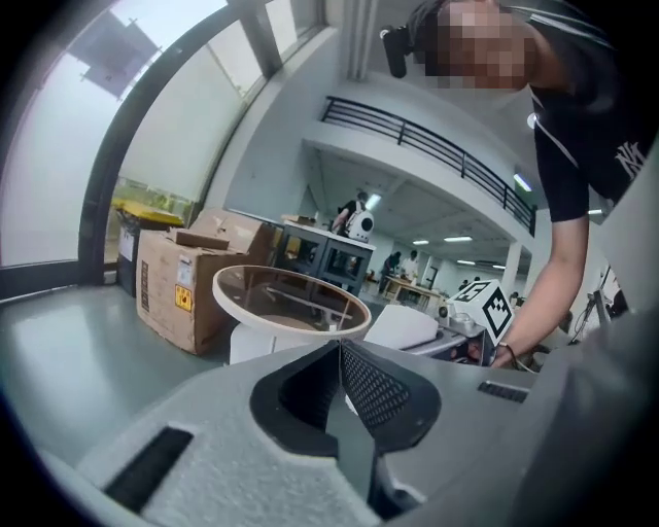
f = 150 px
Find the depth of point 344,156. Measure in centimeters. roughly 299.6 cm
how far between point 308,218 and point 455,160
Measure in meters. roughly 3.575 m
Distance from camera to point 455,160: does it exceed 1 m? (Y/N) Y
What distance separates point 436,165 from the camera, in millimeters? roughly 2306 mm
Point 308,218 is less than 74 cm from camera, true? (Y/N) N
